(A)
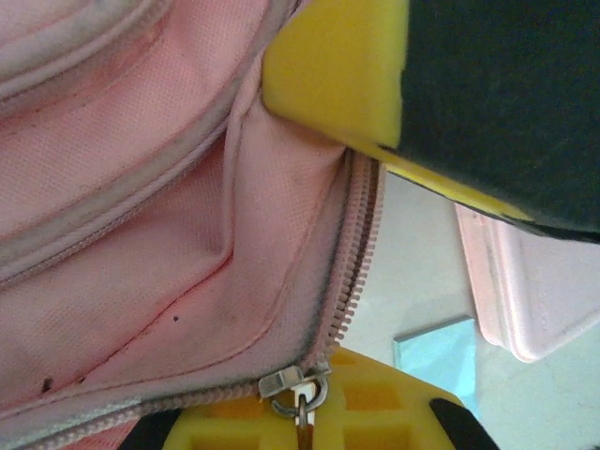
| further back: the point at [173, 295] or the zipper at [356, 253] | The point at [173, 295]. |
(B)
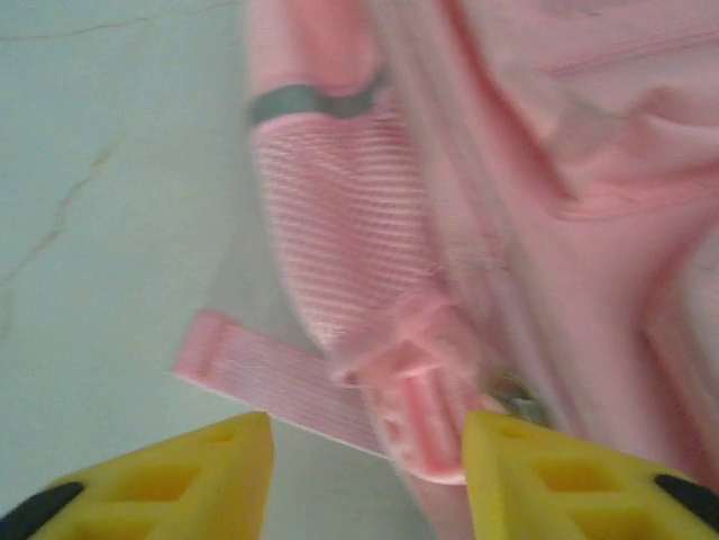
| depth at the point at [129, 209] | 17.9 cm. |
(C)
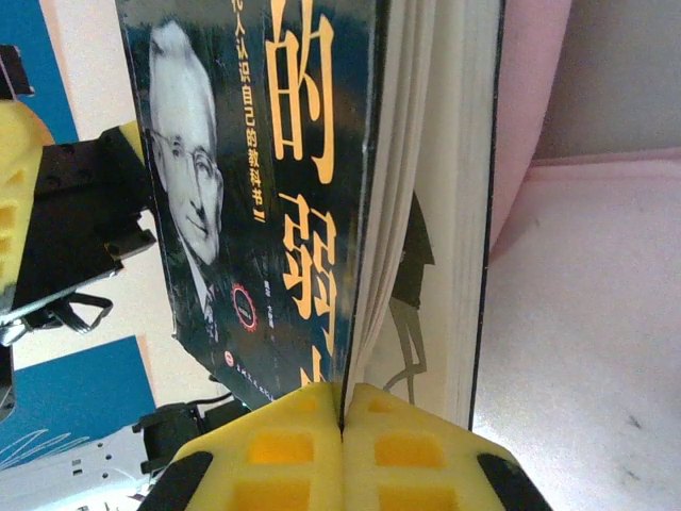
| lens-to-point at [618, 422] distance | 11.7 cm. |
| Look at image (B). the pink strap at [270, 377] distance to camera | 16.4 cm. |
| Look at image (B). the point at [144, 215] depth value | 17.8 cm. |
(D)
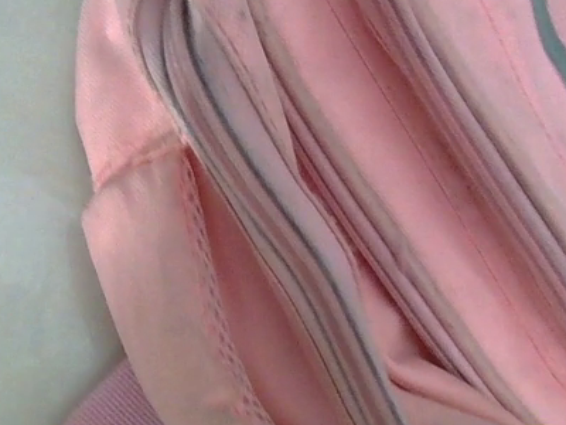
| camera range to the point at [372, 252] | 13.5 cm. |
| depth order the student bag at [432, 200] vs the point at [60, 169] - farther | The point at [60, 169]. |
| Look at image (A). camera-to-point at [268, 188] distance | 8.3 cm. |
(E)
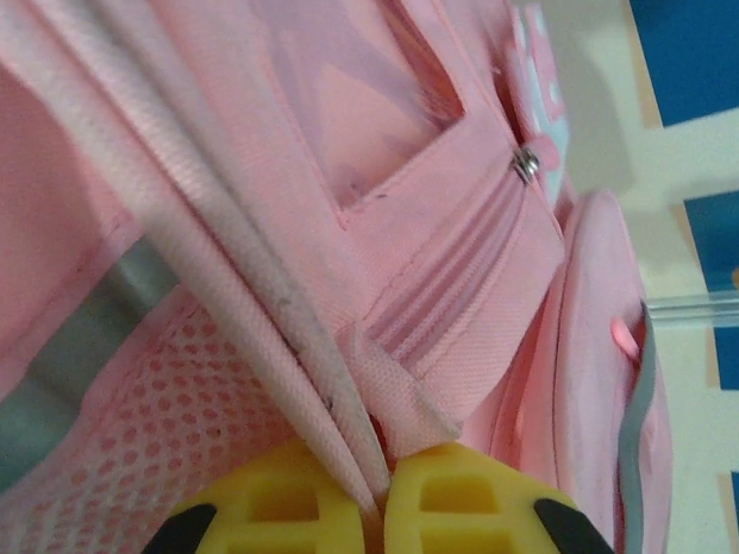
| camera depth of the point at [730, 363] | 67.3 cm. |
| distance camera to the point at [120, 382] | 8.0 cm. |
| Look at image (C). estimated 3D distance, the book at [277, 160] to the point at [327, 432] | 6.6 cm. |
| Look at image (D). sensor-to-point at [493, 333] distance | 14.0 cm. |
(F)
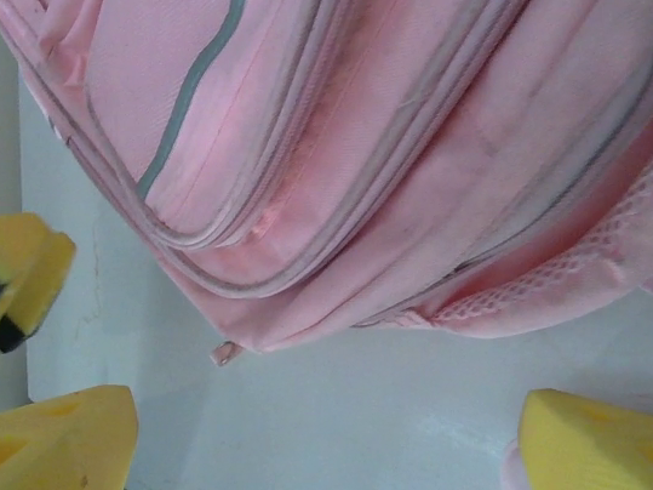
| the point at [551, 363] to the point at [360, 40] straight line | 13.9 cm. |
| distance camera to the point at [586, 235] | 15.0 cm. |
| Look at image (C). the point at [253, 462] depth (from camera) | 6.5 cm. |
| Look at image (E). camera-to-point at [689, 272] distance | 65.3 cm. |
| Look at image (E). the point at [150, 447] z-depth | 8.1 cm. |
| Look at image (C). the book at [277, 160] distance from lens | 10.5 cm. |
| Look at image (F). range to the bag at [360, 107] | 16.0 cm. |
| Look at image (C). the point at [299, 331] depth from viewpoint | 11.9 cm. |
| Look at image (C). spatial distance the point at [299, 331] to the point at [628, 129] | 9.7 cm. |
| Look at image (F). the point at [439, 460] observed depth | 21.9 cm. |
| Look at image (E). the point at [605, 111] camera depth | 44.2 cm. |
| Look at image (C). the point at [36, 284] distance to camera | 17.5 cm. |
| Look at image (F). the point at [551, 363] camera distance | 18.4 cm. |
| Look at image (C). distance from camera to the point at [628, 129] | 9.8 cm. |
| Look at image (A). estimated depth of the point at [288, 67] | 7.8 cm. |
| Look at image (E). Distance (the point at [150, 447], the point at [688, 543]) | 76.9 cm. |
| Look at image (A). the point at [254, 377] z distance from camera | 7.2 cm. |
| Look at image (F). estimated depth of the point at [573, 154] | 13.9 cm. |
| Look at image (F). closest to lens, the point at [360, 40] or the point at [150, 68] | The point at [360, 40]. |
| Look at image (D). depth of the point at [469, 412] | 13.6 cm. |
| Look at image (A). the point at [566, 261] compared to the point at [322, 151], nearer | The point at [322, 151]. |
